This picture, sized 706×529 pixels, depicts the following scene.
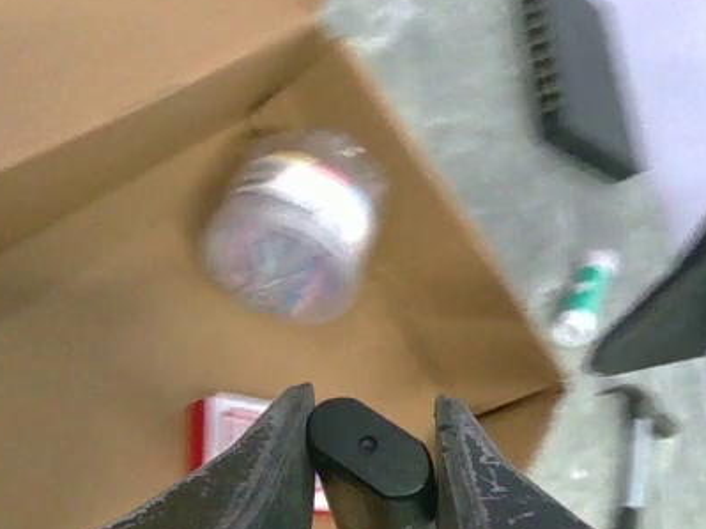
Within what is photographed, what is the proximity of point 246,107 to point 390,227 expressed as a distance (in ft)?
0.265

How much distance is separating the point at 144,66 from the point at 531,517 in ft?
0.687

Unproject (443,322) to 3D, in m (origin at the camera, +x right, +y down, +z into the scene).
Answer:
(0.043, 0.028, 0.354)

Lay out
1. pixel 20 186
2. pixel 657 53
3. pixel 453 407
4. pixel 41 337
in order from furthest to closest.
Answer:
pixel 657 53 → pixel 41 337 → pixel 20 186 → pixel 453 407

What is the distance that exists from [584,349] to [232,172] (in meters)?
0.260

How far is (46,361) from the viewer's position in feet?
0.828

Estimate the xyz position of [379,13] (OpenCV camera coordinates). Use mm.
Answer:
(17, -147, 459)

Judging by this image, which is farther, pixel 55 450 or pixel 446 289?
pixel 446 289

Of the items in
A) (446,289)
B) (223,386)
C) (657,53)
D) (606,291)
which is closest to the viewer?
(223,386)

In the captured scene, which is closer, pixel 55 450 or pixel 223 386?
pixel 55 450

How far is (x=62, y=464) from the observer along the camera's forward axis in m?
0.243

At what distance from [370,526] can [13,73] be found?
0.165m

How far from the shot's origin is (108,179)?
277 millimetres

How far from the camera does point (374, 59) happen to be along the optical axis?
1.438 ft

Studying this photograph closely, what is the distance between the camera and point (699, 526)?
1.618 ft

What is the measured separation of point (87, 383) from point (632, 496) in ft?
1.068

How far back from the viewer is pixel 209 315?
299 mm

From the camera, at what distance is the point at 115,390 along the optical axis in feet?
0.865

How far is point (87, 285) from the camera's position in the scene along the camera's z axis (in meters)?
0.272

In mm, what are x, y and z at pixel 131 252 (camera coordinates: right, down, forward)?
(-80, -4, 288)

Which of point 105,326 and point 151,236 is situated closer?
point 105,326

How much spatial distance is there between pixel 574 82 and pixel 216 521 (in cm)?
51.8

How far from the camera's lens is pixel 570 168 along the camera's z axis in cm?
55.0
